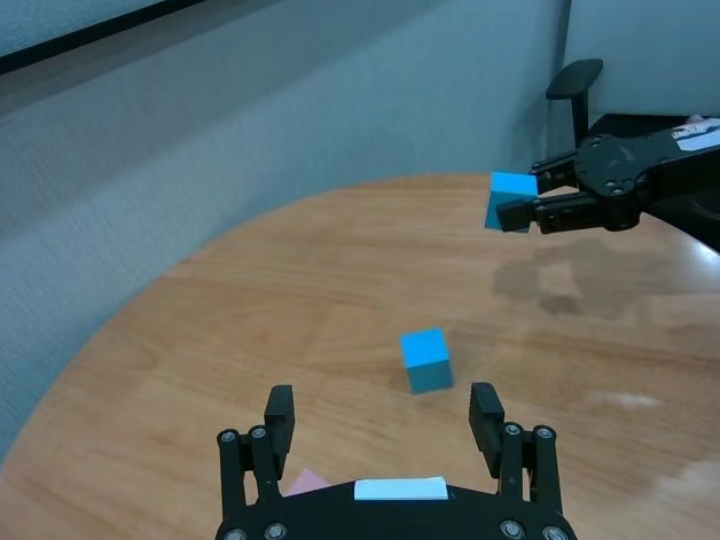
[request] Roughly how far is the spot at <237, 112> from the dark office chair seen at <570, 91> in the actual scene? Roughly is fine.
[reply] They're about 84 centimetres apart.
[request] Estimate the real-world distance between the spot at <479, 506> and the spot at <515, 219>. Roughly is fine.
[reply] 23 centimetres
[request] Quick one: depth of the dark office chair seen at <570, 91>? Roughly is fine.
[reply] Depth: 104 centimetres.
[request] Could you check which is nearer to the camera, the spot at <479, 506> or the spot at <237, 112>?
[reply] It looks like the spot at <479, 506> is nearer.
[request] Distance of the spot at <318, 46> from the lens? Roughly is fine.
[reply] The depth is 62 centimetres.
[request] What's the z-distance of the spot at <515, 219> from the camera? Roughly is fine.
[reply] Maybe 30 centimetres.
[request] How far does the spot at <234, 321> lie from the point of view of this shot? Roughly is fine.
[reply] 43 centimetres, roughly.
